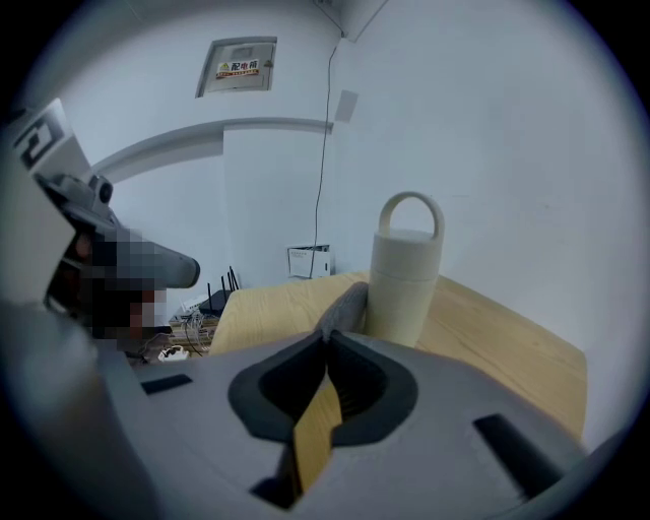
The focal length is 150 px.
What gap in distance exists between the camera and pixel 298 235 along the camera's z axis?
0.98 metres

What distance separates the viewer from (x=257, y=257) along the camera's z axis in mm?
940

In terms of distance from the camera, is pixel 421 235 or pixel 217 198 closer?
pixel 421 235

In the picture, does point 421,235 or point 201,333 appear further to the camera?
point 201,333

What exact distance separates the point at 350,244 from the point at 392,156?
0.59 m

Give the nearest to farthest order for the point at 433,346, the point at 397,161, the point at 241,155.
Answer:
the point at 433,346, the point at 397,161, the point at 241,155

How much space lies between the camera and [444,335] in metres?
0.21

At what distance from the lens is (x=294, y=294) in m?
0.36

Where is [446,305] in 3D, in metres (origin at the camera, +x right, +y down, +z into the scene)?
(0.270, 0.109, 0.285)

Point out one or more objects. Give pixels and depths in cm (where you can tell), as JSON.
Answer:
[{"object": "cloth", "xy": [346, 306]}, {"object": "container", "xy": [405, 271], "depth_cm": 10.0}]

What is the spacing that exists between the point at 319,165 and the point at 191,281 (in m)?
0.99

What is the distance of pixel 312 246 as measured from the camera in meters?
1.02

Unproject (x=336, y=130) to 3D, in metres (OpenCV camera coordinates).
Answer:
(0.063, -0.796, 0.801)

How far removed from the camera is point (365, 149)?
69.2 cm

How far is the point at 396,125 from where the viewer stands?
467mm

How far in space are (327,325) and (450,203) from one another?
19.30 inches

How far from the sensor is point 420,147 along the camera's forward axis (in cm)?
40.5

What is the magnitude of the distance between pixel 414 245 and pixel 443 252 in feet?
1.46
